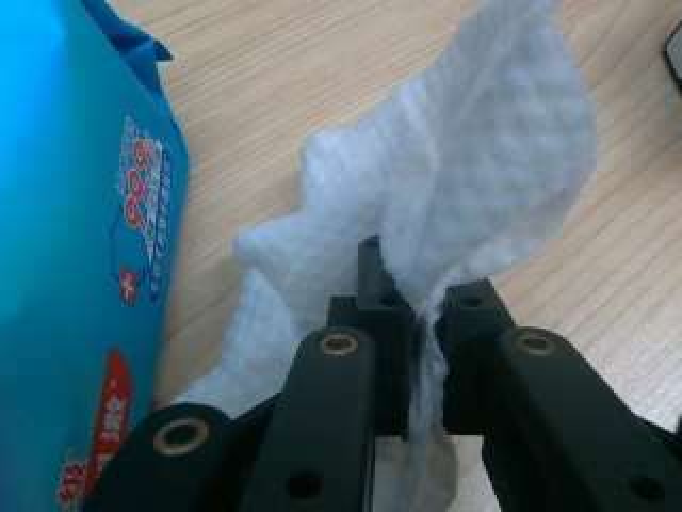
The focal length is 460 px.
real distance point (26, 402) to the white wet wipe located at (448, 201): 6.9 cm
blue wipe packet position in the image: (20, 265)
